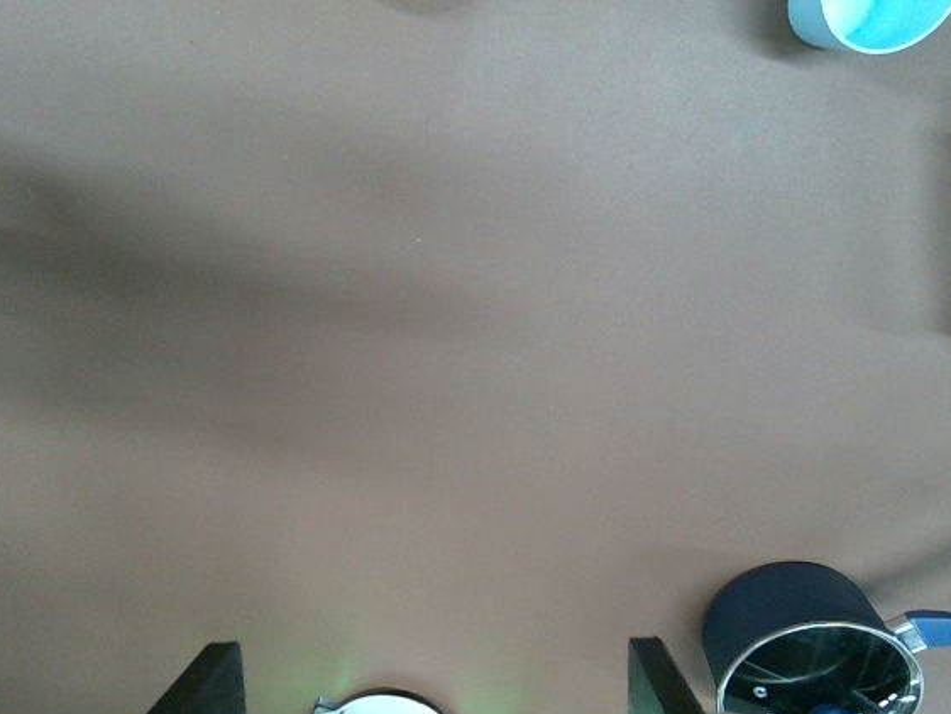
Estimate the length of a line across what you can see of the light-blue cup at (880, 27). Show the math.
Physical size: about 8.5 cm
Edge pixels: (794, 27), (936, 27)
Size in pixels = 936 - 794 = 142 px
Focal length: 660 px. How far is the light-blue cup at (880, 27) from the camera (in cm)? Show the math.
Depth = focal length * physical size / size in pixels = 660 * 8.5 / 142 = 39.5 cm
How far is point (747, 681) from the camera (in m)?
0.63
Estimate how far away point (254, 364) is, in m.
0.58
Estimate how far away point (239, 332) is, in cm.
56.4
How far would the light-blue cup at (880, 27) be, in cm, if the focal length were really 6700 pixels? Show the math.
Depth = focal length * physical size / size in pixels = 6700 * 8.5 / 142 = 401.1 cm
